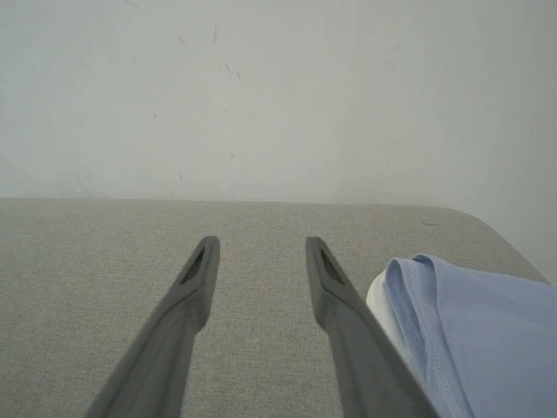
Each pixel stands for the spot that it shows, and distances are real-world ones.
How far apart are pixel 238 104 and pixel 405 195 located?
1.272 ft

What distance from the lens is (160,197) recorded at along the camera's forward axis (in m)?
0.67

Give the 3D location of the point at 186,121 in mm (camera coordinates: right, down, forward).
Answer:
(-186, -176, 569)

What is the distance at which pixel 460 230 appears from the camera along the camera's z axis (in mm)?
423

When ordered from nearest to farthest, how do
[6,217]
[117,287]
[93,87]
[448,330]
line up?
[448,330] < [117,287] < [6,217] < [93,87]

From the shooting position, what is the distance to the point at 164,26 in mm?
484

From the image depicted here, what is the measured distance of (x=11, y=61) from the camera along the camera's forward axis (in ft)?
1.75

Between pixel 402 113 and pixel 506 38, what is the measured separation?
187 millimetres

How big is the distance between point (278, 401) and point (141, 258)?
0.740 ft

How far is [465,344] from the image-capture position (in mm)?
201

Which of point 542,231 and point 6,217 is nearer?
point 6,217

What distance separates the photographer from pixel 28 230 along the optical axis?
1.321 feet

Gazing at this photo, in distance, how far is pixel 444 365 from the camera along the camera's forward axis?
195 millimetres

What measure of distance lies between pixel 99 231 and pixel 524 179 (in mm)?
764

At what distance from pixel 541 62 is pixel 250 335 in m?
0.62

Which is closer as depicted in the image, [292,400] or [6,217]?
[292,400]

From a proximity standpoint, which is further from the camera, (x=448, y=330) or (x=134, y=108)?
(x=134, y=108)

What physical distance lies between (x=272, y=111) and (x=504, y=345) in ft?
1.56

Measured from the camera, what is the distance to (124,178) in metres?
0.65

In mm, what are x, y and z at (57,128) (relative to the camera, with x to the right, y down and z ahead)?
(-490, -179, 601)

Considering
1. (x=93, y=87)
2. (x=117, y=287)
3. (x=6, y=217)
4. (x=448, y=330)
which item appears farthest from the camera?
(x=93, y=87)

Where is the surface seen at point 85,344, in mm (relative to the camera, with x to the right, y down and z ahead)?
(-169, 119, 239)

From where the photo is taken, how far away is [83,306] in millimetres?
273
